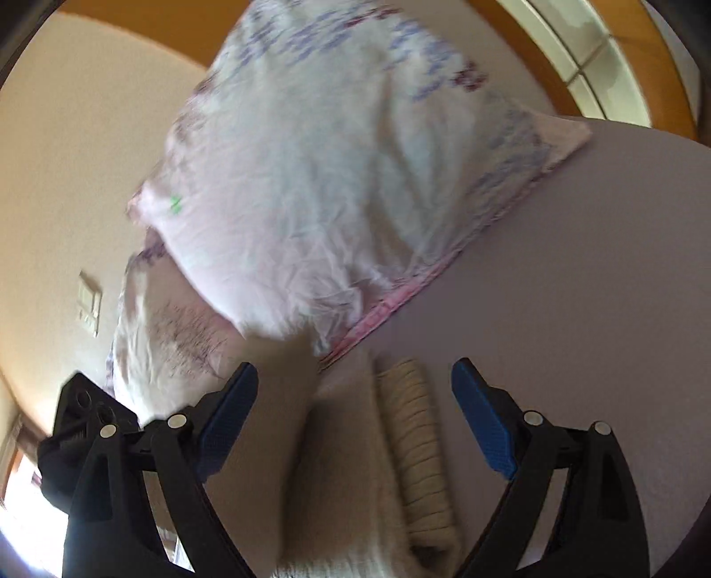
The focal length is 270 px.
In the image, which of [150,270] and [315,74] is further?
[150,270]

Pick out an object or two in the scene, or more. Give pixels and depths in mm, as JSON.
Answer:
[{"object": "lilac bed", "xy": [577, 289], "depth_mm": 131}]

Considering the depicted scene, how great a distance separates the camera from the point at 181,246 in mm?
270

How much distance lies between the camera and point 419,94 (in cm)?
16.4

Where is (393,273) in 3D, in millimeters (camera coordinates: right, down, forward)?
(38, -17, 264)

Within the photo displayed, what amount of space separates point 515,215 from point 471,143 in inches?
3.35

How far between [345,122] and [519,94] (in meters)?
0.169

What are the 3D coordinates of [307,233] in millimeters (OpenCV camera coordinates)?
(-39, -48, 226)

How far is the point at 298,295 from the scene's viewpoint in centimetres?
26.4

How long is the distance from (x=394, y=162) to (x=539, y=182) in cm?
15.4

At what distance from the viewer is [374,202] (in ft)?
0.696

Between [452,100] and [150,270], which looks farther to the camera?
[150,270]

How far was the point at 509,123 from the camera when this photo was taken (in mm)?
174

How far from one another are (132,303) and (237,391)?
15.25 inches

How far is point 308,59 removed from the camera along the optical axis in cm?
15.9

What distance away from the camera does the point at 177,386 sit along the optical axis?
34.7cm

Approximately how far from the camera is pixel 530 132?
7.24 inches
